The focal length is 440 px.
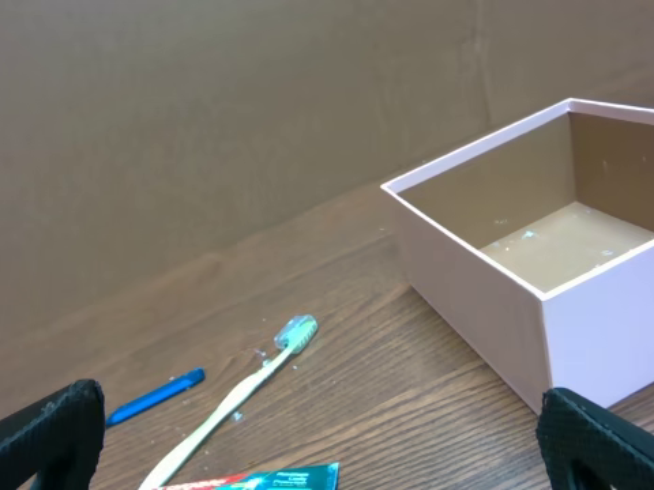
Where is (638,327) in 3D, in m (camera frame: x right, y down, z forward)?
(0.159, 0.042, 0.225)

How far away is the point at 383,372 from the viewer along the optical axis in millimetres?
327

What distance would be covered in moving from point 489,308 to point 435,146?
0.429 meters

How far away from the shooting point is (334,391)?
0.328 m

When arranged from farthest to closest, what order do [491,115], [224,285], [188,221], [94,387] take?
[491,115] → [188,221] → [224,285] → [94,387]

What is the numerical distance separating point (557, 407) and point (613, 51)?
2.440 feet

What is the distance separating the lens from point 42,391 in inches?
18.35

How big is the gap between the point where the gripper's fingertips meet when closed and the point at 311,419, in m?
0.235

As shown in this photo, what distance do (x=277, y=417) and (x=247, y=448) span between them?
0.030 metres

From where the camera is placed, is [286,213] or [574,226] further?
[286,213]

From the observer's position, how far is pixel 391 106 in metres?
0.598

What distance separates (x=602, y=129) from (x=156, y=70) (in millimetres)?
459

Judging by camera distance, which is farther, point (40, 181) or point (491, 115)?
point (491, 115)

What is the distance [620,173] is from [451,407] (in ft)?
0.771

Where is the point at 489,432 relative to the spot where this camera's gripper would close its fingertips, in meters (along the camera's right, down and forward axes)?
(0.097, 0.076, 0.164)

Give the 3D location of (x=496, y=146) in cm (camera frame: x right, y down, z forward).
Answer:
(14.1, -8.2, 36.8)

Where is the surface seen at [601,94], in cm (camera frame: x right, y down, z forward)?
(38.3, -21.0, 61.3)

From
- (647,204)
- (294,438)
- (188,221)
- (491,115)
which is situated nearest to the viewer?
(294,438)

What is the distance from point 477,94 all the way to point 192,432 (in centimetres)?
55.3

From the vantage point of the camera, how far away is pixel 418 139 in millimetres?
628

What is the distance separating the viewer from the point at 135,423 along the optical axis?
0.371 metres

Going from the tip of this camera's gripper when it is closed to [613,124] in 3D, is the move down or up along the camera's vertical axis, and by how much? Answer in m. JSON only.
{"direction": "up", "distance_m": 0.127}

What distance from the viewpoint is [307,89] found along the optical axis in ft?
1.837

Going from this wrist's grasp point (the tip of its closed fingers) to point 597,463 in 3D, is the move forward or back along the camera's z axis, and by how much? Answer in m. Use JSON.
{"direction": "back", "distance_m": 0.020}

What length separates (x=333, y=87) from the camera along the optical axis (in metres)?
0.567

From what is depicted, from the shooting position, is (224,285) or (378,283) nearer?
(378,283)

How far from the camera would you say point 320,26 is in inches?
20.98
